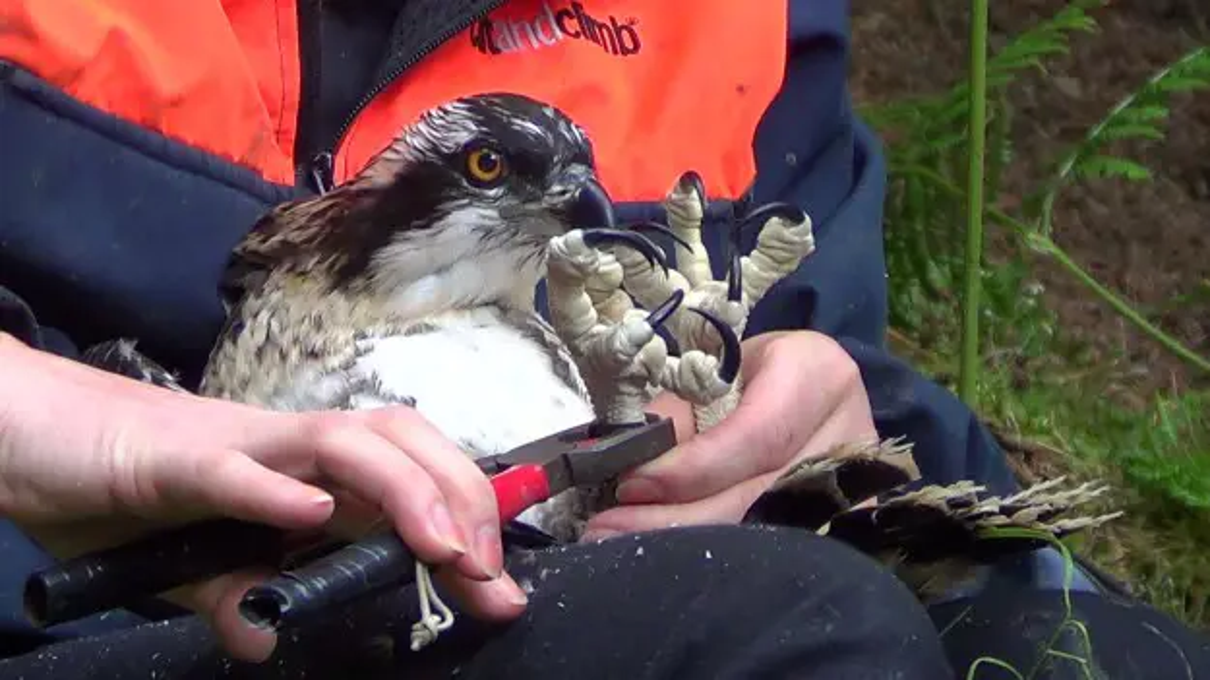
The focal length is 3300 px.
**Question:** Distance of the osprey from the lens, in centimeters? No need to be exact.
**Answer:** approx. 110 cm

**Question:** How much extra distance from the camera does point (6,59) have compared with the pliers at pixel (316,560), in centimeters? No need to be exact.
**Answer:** approx. 23 cm

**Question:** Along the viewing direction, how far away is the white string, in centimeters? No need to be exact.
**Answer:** approx. 90 cm

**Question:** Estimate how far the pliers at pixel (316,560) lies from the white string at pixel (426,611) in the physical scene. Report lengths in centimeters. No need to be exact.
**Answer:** approx. 4 cm

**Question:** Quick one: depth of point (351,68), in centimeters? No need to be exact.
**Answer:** approx. 127 cm

